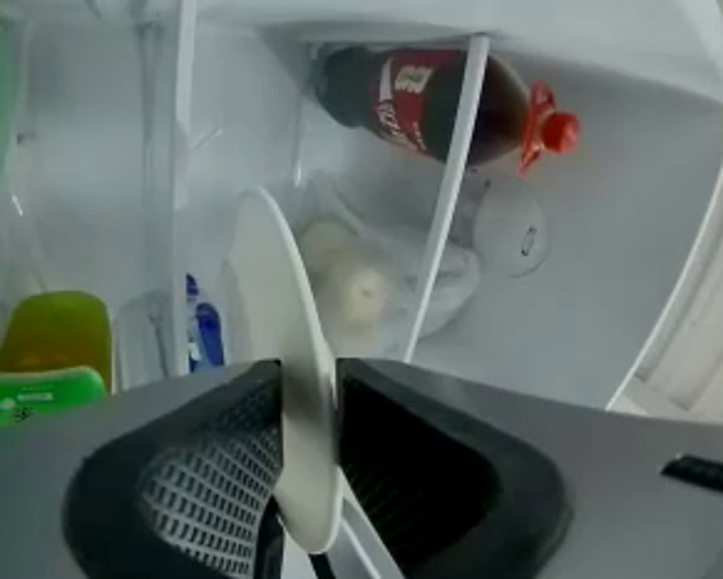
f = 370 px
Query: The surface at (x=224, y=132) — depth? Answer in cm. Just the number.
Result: 41.2
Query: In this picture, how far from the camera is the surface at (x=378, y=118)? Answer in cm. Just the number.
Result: 34.1
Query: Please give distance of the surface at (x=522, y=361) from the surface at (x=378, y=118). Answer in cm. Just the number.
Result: 36.8
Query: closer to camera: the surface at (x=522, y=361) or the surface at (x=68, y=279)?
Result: surface at (x=68, y=279)
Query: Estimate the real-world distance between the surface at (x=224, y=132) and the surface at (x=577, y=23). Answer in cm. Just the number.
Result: 39.4
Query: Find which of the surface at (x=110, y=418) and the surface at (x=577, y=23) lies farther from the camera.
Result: surface at (x=577, y=23)
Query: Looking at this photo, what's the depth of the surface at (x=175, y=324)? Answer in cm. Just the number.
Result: 20.1
